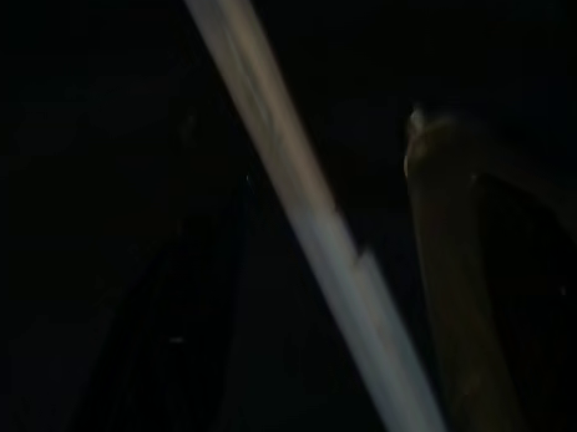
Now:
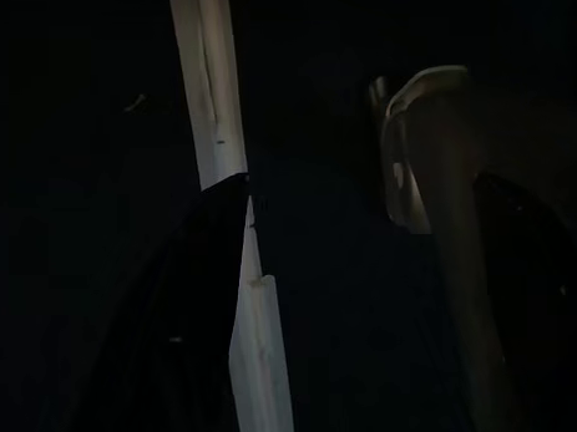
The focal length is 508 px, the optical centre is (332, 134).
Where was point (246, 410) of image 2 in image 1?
[382, 394]
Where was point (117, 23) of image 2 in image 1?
[150, 53]
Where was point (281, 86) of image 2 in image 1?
[323, 66]
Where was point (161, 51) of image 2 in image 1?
[199, 68]
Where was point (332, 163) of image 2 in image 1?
[395, 126]
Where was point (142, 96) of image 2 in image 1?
[194, 117]
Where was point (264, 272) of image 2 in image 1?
[360, 253]
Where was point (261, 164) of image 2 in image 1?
[326, 149]
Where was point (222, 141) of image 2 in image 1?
[282, 137]
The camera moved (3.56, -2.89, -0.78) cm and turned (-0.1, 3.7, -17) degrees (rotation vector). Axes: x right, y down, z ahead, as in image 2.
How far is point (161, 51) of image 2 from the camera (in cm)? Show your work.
Same point in image 1: (199, 68)
Lens distortion: small
With the camera's turn undone = (199, 68) rotated by (0.1, -3.7, 17) degrees = (190, 24)
Shift in x = 190 - 161 = 29 px
Pixels from centre = 190 - 332 = -142 px
Depth = (focal length * move right - pixels from centre * move ahead) / shift = (508 * 3.56 - (-142) * (-0.78)) / 29 = (1808.48 - 110.76) / 29 = 1697.72 / 29 = 58.5 cm
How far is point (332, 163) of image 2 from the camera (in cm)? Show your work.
Same point in image 1: (395, 126)
Lens distortion: small
With the camera's turn undone = (395, 126) rotated by (0.1, -3.7, 17) degrees = (362, 139)
Shift in x = 362 - 332 = 30 px
Pixels from centre = 362 - 332 = 30 px
Depth = (focal length * move right - pixels from centre * move ahead) / shift = (508 * 3.56 - 30 * (-0.78)) / 30 = (1808.48 - (-23.4)) / 30 = 1831.88 / 30 = 61.1 cm
